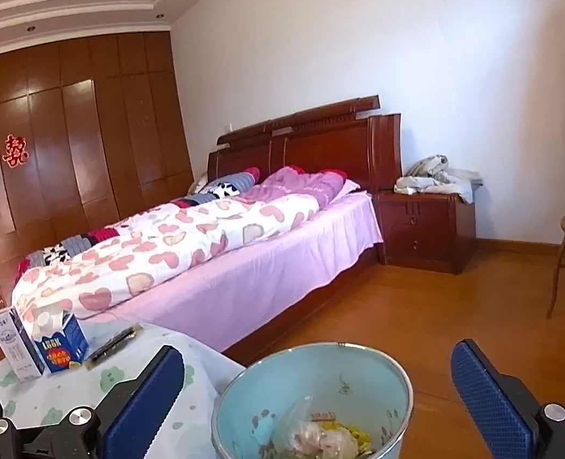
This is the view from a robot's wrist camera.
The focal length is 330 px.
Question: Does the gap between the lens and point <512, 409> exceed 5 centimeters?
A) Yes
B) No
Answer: A

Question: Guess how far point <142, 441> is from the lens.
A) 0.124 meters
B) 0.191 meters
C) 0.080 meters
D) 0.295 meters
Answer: C

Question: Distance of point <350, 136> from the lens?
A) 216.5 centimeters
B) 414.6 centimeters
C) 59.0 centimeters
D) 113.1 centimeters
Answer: A

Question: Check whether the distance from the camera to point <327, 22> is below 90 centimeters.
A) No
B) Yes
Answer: A

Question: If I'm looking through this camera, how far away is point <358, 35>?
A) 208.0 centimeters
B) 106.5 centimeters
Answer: A

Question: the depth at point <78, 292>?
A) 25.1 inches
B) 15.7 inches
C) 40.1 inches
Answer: C

